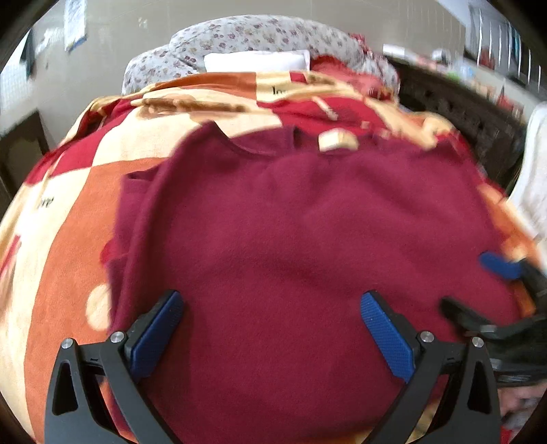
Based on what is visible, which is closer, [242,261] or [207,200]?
[242,261]

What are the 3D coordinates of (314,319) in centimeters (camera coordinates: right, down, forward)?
(2.5, 5.1, 11.2)

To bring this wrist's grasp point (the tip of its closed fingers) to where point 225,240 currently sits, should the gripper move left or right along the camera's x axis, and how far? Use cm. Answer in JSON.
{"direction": "left", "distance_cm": 2.9}

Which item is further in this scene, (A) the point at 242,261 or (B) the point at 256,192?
(B) the point at 256,192

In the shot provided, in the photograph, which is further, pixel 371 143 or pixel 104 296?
pixel 371 143

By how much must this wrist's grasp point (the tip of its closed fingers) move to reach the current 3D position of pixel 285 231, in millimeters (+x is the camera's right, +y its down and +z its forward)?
(10, -34, 14)

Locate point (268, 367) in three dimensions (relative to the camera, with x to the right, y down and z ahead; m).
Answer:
(-0.002, 0.071, 0.092)

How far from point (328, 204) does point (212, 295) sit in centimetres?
11.3

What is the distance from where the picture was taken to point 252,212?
151mm

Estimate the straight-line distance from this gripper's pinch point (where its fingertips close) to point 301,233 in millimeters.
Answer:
42

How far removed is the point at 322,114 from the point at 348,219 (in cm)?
27.3

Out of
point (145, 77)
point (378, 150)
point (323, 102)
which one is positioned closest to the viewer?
point (378, 150)

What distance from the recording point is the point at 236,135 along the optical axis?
20.3cm

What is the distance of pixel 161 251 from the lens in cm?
11.9

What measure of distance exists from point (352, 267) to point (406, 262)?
0.156 ft

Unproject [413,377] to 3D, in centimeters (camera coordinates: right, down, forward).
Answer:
(4.6, 4.8, 4.3)

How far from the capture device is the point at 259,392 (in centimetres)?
8.2

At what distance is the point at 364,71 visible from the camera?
0.721 meters

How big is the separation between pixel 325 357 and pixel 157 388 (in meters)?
0.092

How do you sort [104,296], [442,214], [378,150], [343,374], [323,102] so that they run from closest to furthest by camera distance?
[343,374]
[104,296]
[442,214]
[378,150]
[323,102]

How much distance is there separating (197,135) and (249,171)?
58 mm

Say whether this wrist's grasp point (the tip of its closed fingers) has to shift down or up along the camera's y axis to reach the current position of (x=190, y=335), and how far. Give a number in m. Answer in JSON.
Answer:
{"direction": "down", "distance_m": 0.023}

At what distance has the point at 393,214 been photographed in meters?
0.161

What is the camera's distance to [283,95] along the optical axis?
39.1cm

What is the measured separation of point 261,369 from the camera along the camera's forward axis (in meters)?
0.091

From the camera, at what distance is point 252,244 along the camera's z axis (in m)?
0.132

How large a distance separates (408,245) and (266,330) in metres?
0.127
